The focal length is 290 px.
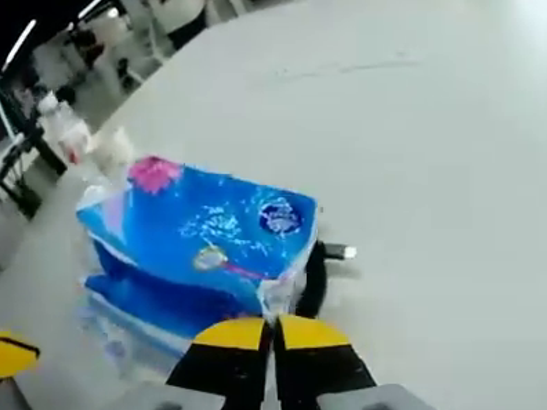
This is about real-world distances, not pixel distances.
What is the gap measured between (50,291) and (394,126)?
476mm

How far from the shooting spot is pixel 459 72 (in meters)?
0.289

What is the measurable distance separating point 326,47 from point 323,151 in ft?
0.911

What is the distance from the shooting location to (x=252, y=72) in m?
0.491

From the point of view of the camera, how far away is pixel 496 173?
195 mm

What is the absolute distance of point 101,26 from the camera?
299.0 centimetres

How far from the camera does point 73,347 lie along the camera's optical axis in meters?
0.234

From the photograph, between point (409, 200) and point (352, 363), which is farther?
point (409, 200)

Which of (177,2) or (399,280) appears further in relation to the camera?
(177,2)

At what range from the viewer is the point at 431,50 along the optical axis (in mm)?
340

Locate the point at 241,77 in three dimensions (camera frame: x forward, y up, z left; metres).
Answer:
(0.491, 0.228, 0.058)

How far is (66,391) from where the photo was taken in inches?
7.79

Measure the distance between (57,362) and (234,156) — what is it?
32.7 centimetres

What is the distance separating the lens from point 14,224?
1145 millimetres

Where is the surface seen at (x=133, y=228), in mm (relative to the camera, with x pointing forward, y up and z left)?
(140, -13, 73)

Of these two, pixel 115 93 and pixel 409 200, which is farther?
pixel 115 93

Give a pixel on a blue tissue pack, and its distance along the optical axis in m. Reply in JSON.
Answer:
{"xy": [203, 232], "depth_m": 0.134}

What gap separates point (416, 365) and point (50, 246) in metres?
0.510
